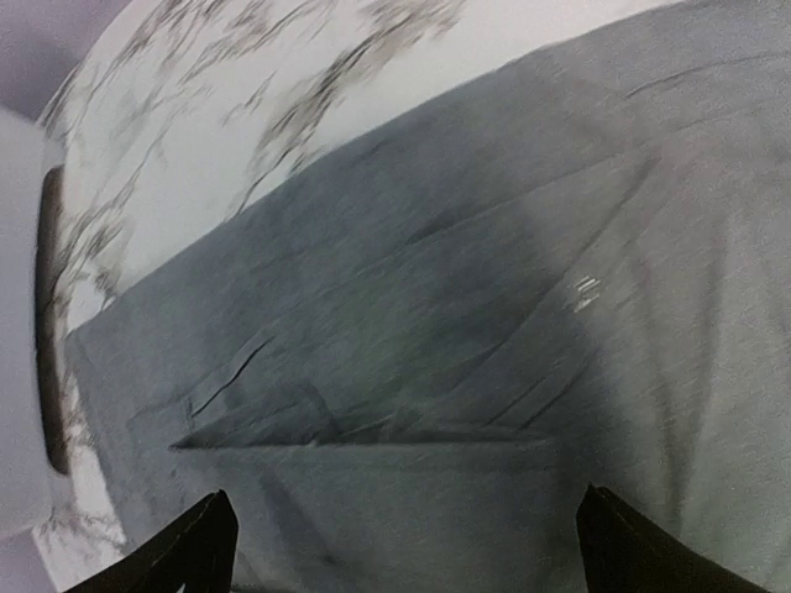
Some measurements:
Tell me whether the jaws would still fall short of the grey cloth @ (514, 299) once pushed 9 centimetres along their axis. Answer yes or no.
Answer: No
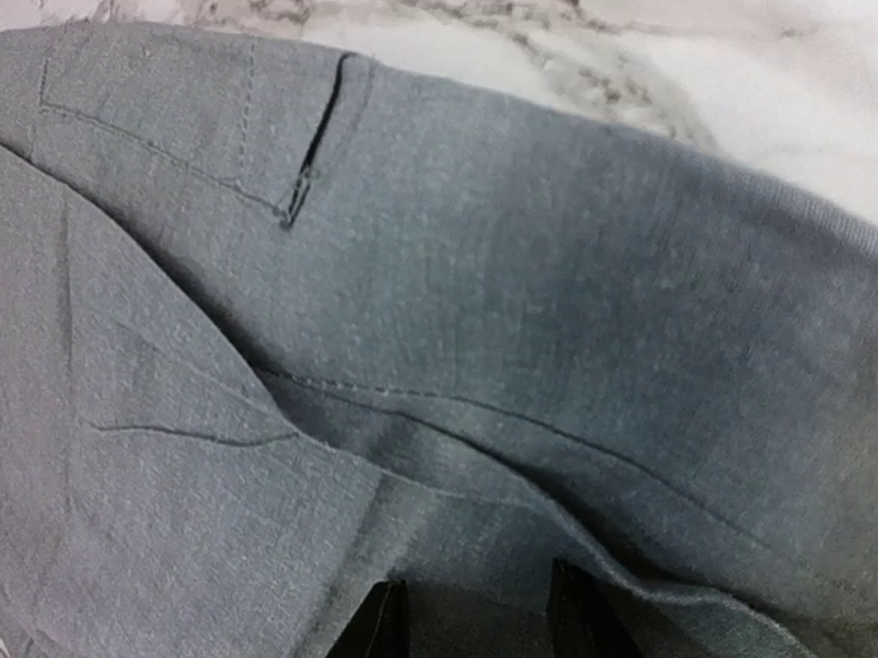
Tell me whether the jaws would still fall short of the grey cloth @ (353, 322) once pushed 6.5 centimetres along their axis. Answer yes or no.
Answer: No
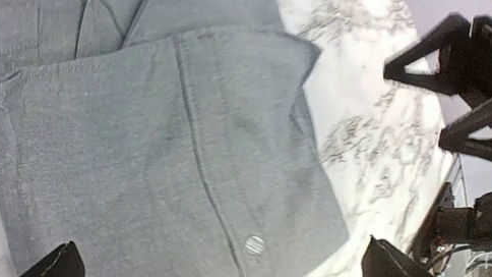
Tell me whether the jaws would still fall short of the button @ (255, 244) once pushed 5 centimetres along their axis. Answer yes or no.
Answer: Yes
